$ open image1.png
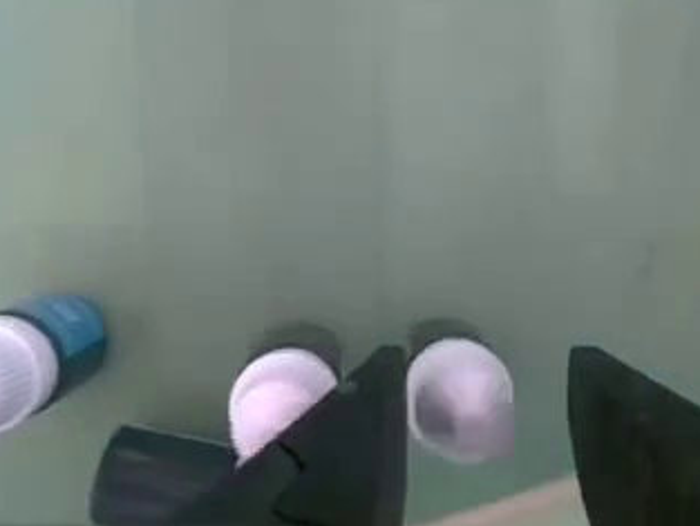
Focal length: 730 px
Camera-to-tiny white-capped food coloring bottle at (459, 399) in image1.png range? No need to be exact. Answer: 10 centimeters
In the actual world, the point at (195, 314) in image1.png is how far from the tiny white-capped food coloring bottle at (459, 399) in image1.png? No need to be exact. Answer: 7 centimeters
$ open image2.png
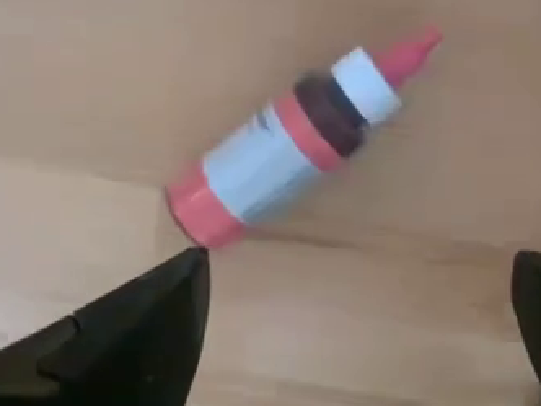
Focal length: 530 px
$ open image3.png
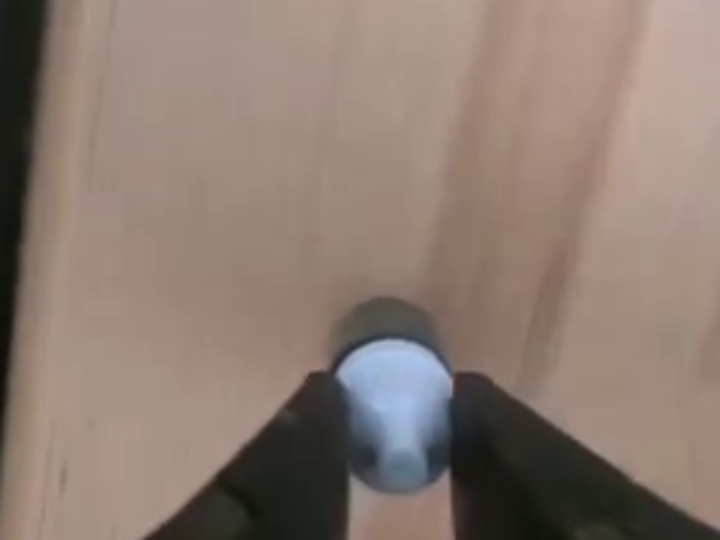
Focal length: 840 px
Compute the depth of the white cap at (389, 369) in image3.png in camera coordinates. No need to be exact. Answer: 10 centimeters
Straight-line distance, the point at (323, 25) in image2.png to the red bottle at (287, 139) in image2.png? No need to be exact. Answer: 5 centimeters
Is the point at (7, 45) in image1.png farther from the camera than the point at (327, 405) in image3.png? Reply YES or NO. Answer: YES
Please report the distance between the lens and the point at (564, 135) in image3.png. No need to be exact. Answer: 14 centimeters
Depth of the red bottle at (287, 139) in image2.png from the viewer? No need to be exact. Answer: 20 centimeters
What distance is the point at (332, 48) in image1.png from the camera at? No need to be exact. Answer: 14 centimeters
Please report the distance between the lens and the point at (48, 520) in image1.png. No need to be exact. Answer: 15 centimeters
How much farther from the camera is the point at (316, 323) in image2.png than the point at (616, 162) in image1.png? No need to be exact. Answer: 12 centimeters
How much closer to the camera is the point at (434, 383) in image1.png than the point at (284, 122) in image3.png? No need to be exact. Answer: 3 centimeters
